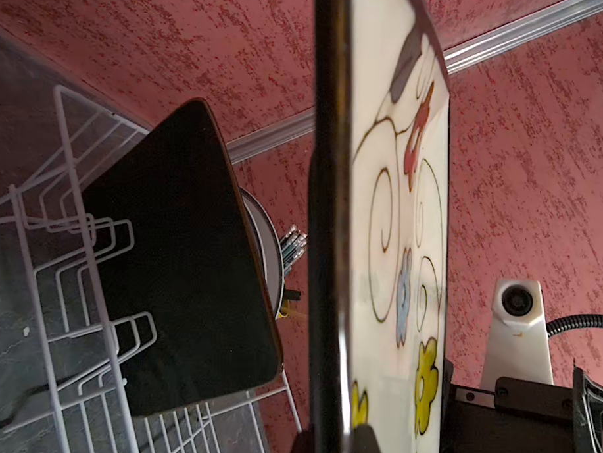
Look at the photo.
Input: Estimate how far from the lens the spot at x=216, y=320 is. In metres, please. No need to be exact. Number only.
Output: 0.35
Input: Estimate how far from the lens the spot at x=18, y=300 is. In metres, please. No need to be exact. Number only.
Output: 0.39
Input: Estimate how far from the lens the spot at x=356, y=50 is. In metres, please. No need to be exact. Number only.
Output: 0.07
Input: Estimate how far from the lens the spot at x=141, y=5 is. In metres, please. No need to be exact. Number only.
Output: 0.51
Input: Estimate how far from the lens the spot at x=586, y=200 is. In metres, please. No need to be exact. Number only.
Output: 0.76
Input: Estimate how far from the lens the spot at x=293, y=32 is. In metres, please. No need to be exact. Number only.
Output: 0.63
